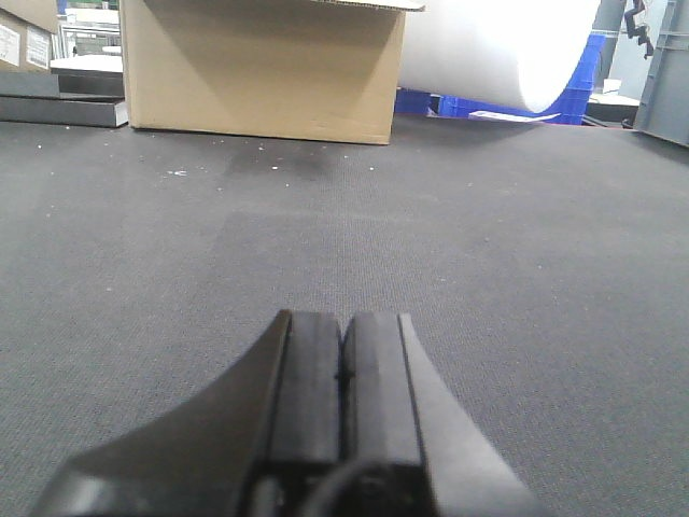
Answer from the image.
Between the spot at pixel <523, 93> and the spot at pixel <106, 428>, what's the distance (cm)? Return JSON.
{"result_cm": 99.4}

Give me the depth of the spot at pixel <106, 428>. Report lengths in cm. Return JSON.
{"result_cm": 27.5}

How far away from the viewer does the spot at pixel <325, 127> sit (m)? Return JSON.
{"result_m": 0.929}

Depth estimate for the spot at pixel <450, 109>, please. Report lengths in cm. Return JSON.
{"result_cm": 140.6}

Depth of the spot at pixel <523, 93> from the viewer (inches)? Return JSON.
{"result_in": 41.4}

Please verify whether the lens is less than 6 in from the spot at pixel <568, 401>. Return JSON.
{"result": false}

